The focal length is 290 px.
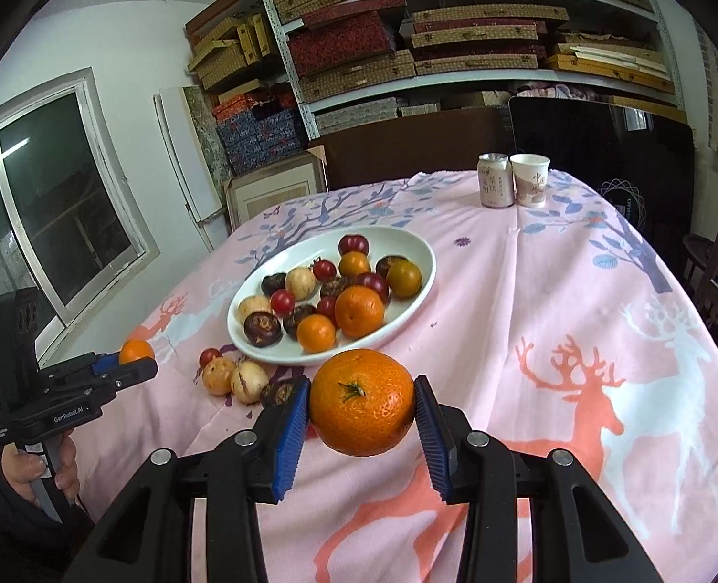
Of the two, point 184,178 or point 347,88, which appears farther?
point 184,178

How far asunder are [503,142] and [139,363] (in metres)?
1.320

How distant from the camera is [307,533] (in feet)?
0.455

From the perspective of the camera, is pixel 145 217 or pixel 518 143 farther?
pixel 145 217

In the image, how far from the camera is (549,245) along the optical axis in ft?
1.066

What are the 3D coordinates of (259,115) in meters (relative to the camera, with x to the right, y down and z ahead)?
(-0.568, -1.017, 1.399)

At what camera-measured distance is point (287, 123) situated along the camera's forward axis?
4.409 feet

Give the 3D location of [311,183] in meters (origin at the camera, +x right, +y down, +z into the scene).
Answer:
(-0.226, -0.522, 1.341)

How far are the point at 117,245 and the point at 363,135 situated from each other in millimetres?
1307

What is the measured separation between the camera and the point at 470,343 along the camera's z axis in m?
0.244

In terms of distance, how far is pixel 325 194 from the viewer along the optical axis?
0.775 metres

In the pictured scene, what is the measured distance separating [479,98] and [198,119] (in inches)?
58.27

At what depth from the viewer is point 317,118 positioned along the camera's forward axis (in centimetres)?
125.8

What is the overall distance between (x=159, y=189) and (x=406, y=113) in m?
1.261

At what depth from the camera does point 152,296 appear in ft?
3.883

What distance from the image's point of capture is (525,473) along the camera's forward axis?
0.061 meters

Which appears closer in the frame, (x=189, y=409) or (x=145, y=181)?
(x=189, y=409)

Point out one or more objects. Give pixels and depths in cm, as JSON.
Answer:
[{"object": "mandarin", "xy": [362, 401], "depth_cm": 9.8}]
